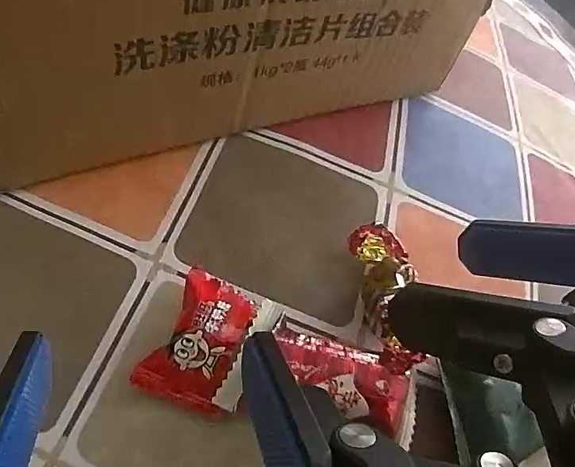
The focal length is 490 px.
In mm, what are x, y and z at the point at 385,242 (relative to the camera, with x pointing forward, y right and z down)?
(177, 36, 3)

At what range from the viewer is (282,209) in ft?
0.61

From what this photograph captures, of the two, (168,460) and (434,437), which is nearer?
(168,460)

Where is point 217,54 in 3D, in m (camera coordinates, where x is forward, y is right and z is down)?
(0.153, -0.021, -0.059)

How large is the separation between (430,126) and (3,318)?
20.9cm

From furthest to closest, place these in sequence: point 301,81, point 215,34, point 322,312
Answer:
1. point 301,81
2. point 322,312
3. point 215,34

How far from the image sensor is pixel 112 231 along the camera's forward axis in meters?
0.16

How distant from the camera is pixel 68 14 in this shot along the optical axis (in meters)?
0.11

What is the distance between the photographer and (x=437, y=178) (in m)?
0.22

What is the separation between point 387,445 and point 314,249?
0.11m

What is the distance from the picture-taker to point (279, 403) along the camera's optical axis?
9.1 centimetres

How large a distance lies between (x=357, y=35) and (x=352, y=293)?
0.316 ft

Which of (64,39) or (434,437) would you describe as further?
(434,437)

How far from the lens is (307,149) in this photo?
8.13 inches

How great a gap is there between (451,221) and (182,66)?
0.13 m

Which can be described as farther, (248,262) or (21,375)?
(248,262)

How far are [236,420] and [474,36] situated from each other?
0.967 feet

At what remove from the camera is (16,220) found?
15.5cm

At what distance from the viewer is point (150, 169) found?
18.2 centimetres

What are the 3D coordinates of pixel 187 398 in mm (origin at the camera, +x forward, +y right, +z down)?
(134, -27, 48)

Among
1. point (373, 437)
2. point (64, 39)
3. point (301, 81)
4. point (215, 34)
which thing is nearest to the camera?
point (373, 437)

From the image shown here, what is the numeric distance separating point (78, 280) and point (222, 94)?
0.08 meters

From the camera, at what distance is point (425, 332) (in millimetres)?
122
